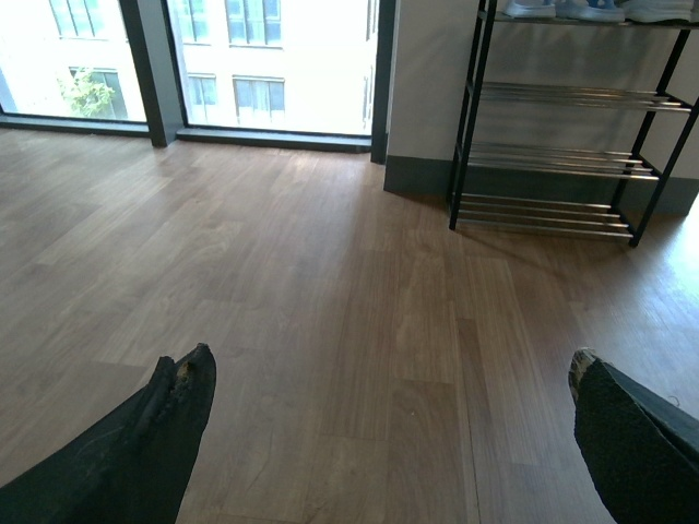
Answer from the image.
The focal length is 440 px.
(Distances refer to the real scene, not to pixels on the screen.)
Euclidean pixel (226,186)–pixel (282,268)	22.0 in
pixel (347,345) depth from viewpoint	32.2 in
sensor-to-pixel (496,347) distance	32.2 in
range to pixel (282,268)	40.8 in
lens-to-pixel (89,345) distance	31.9 in
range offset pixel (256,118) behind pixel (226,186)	15.6 in
